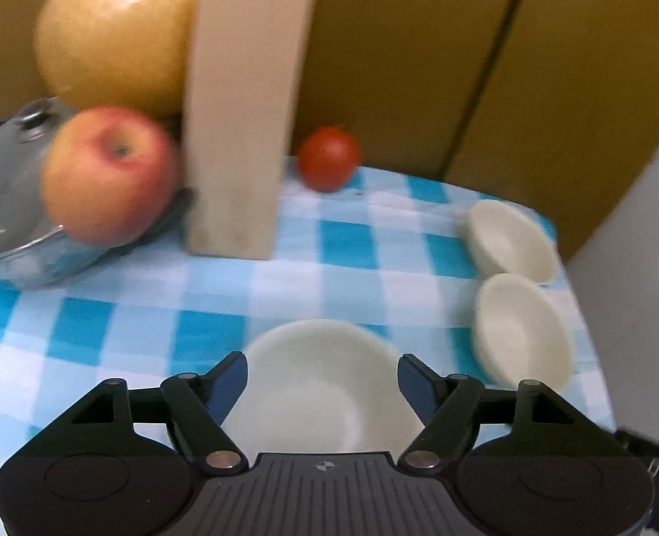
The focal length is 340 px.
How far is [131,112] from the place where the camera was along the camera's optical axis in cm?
14.4

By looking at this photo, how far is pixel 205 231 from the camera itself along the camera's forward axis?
0.830ft

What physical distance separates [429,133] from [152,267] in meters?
0.333

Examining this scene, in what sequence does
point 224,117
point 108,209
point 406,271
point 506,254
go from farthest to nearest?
point 506,254 > point 406,271 > point 224,117 > point 108,209

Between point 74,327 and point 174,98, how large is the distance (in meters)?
0.191

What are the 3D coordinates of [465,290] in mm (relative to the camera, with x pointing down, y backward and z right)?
(21, -310, 133)

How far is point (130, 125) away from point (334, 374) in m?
0.195

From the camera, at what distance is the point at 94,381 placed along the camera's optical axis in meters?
0.187

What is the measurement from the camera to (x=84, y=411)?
0.064 metres

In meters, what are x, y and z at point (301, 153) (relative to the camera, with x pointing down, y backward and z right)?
(-0.117, -0.327, -0.028)

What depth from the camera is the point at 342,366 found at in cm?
21.4

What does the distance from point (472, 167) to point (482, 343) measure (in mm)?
263

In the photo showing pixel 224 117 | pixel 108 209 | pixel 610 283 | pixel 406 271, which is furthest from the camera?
pixel 610 283

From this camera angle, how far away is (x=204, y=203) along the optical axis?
0.782 ft

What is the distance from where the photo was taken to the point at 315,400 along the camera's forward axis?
21.6 cm

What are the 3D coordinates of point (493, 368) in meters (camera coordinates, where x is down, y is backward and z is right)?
(0.077, -0.229, 0.127)

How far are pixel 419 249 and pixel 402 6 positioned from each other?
25.1 centimetres

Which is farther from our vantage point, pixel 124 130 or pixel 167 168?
pixel 167 168

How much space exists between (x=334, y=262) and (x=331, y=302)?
0.137ft

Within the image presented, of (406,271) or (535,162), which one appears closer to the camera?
(406,271)

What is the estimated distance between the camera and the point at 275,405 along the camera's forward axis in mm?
209

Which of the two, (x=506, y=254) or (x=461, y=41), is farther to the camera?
(x=506, y=254)

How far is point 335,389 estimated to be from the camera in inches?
8.48
